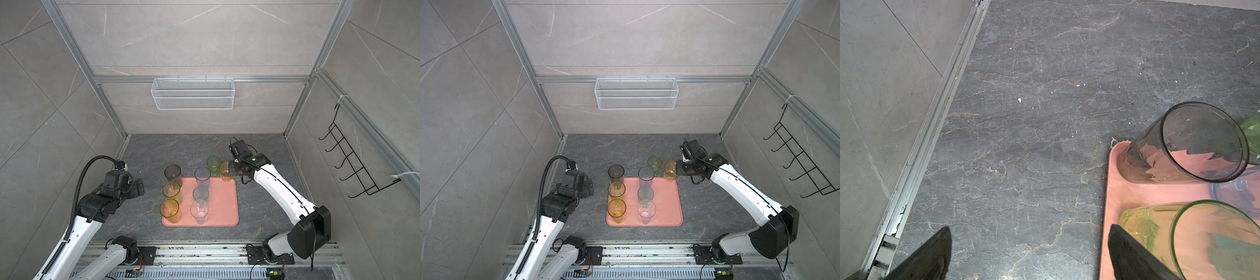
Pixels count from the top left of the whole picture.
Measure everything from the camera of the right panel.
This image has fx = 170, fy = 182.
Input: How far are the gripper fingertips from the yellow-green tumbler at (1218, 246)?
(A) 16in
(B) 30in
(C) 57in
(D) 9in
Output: D
